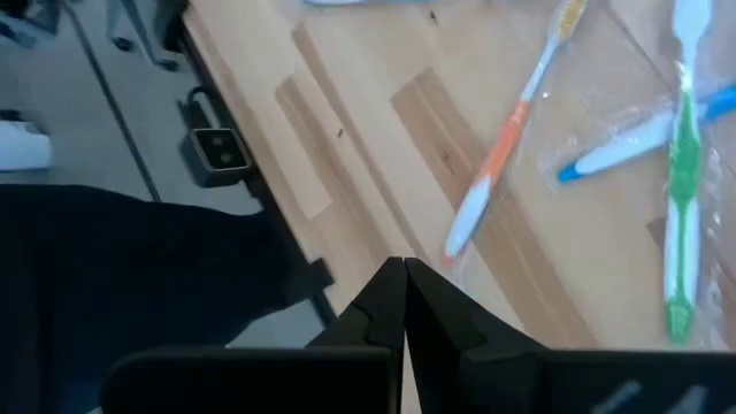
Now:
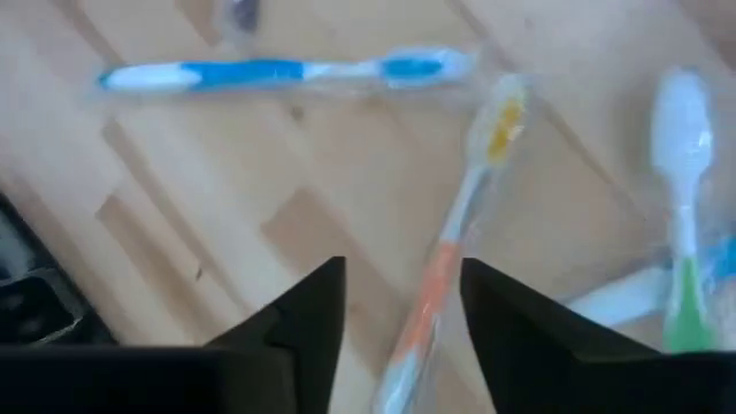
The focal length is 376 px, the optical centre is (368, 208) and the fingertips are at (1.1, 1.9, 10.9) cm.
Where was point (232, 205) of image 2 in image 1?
[374, 82]
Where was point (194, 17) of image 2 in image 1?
out of view
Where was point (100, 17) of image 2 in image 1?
out of view
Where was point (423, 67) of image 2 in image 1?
out of view
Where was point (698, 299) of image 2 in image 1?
[694, 128]
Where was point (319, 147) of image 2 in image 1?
[443, 39]
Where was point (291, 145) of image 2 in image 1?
[424, 39]
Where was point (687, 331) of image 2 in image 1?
[685, 150]
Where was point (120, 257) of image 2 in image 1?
[284, 123]
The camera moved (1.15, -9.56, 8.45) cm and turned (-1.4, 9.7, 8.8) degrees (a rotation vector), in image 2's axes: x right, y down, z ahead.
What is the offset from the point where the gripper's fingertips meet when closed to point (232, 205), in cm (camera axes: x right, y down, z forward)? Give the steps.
Same point in image 1: (374, 82)
Lens distortion: small
Corrected for the turn = (374, 82) rotated by (1.4, -9.7, -8.8) degrees = (289, 75)
Disparity in y = 75 - 205 = -130 px
Pixels from centre = 75 - 208 = -133 px
Depth = (focal length * move down - pixels from centre * move ahead) / disparity = (376 * (-9.56) - (-133) * 8.45) / (-130) = (-3594.56 - (-1123.85)) / (-130) = -2470.71 / (-130) = 19.0 cm
Right of the camera = (x - centre x) * depth / focal length = (232 - 368) * 19.0 / 376 = -6.9 cm
Down from the camera = (y - centre y) * depth / focal length = (205 - 208) * 19.0 / 376 = -0.2 cm
From the fingertips = (right, down, depth) - fingertips = (-6.9, -0.2, 19.0) - (1.1, 1.9, 10.9) = (-8.0, -2.1, 8.1) cm
Would closing now pinch that exact spot? no
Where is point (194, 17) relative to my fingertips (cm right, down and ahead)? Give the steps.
Same point in image 1: out of view, so can't triangulate
Depth by eye: about 16.8 cm
Right of the camera = (x - centre x) * depth / focal length = (194 - 368) * 16.8 / 376 = -7.8 cm
Down from the camera = (y - centre y) * depth / focal length = (17 - 208) * 16.8 / 376 = -8.5 cm
From the fingertips = (right, down, depth) - fingertips = (-7.8, -8.5, 16.8) - (1.1, 1.9, 10.9) = (-8.9, -10.4, 5.9) cm
Would closing now pinch that exact spot? no
